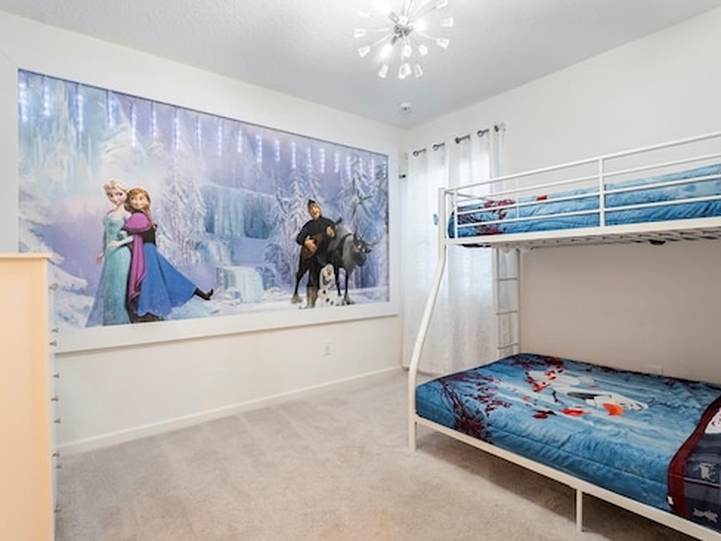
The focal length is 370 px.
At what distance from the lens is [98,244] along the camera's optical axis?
235 cm

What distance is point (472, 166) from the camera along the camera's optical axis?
3520 mm

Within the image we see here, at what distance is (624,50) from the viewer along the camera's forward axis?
106 inches

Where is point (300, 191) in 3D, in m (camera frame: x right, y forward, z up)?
(-0.54, 3.33, 0.71)

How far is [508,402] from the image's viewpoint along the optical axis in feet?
6.80

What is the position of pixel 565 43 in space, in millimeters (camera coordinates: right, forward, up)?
(1421, 2649, 1582)

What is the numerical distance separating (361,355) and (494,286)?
146 cm

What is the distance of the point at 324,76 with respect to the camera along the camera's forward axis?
117 inches

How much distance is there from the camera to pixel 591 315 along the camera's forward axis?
290 cm

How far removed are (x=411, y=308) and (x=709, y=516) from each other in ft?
9.26

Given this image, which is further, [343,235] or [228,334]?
[343,235]

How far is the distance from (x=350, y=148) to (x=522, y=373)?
8.31ft

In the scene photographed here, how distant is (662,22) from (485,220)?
1.68 m

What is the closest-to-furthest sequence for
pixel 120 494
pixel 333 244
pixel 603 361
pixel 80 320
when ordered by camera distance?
pixel 120 494 < pixel 80 320 < pixel 603 361 < pixel 333 244

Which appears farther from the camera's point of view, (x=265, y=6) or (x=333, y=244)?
(x=333, y=244)

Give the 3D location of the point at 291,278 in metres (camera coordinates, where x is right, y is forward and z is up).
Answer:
(-0.61, 3.29, -0.07)

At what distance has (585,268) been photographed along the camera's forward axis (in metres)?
2.92

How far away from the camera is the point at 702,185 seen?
1795mm

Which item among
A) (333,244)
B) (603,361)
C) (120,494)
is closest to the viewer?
(120,494)

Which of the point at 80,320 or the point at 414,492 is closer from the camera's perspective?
the point at 414,492

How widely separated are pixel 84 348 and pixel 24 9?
6.71ft

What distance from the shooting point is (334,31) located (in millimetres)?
2412

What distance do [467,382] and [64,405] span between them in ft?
8.28
